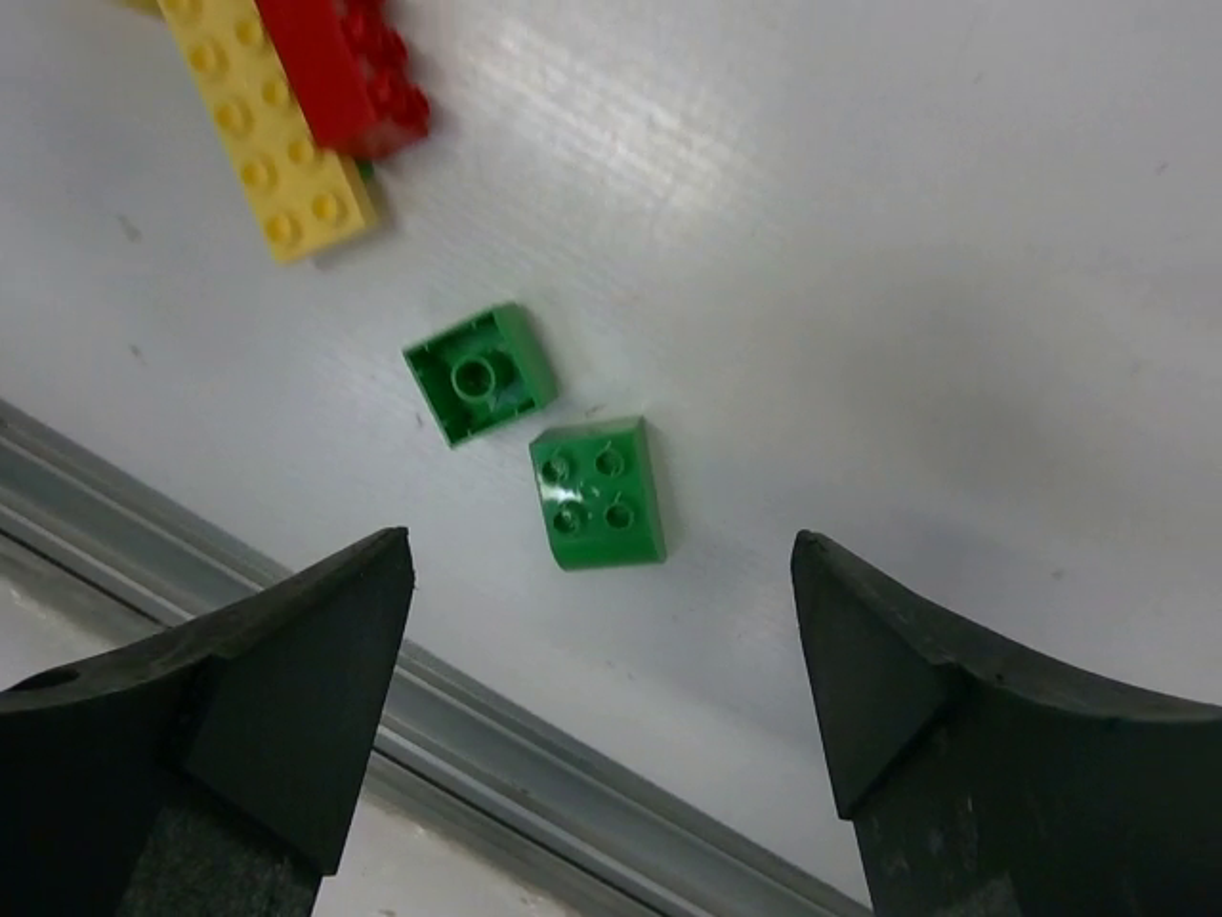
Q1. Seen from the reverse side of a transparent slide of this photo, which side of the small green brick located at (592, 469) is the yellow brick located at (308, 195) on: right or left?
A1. Right

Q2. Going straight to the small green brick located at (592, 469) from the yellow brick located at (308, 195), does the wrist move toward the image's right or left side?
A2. Right

